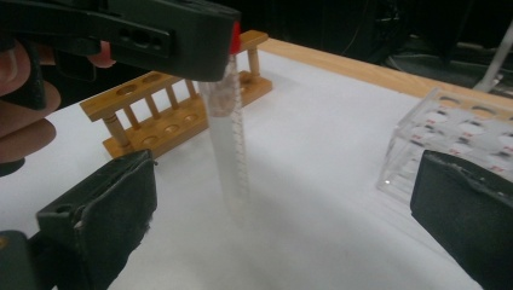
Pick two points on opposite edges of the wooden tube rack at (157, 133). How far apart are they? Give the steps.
Real size ≈ 8.9 cm
Edges: (130, 81), (165, 151)
Apparent size = √((165 − 130)² + (151 − 81)²) = 78 px
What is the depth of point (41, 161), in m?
0.34
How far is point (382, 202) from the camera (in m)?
0.24
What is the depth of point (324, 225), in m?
0.23
